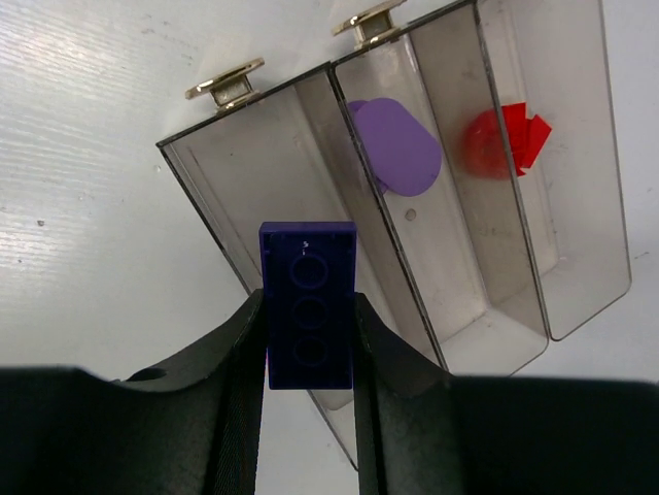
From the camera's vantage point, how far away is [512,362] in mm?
267

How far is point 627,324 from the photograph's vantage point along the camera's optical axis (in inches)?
15.28

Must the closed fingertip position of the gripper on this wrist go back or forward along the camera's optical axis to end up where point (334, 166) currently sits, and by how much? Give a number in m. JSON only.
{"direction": "forward", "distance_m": 0.092}

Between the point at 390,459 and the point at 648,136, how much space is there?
38.6cm

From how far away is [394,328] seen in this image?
29.3 cm

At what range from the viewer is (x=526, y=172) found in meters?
0.29

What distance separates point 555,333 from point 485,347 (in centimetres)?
4.7

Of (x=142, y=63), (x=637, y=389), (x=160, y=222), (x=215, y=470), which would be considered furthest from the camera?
(x=160, y=222)

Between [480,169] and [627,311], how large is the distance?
0.26 meters

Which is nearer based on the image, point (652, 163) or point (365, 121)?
point (365, 121)

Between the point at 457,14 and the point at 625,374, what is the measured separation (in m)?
0.41

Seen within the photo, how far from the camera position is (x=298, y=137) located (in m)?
0.23

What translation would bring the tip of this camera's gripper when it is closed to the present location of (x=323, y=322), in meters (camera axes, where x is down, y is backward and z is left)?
(0.007, 0.013, -0.005)

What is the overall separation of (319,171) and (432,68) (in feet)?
0.29

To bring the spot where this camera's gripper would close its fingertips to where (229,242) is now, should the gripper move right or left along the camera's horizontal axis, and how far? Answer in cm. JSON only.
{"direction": "left", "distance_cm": 5.1}

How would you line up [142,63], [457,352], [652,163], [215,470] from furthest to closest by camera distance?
[652,163] → [457,352] → [142,63] → [215,470]

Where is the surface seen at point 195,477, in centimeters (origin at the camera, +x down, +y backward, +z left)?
(4.0, -7.0, 2.3)

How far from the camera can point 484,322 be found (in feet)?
1.02

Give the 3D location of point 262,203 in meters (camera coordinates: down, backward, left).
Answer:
(-0.027, -0.234, 0.038)

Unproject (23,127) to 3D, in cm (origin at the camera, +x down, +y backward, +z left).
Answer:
(-5.7, -18.6, 14.2)

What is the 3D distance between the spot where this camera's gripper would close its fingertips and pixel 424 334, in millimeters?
117

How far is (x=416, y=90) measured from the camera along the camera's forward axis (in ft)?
0.81

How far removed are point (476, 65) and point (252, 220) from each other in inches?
5.68

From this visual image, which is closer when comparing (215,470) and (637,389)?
(637,389)

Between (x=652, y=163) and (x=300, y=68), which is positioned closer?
(x=300, y=68)

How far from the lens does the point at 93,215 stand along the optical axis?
8.12 inches

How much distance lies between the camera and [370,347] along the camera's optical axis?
93 mm
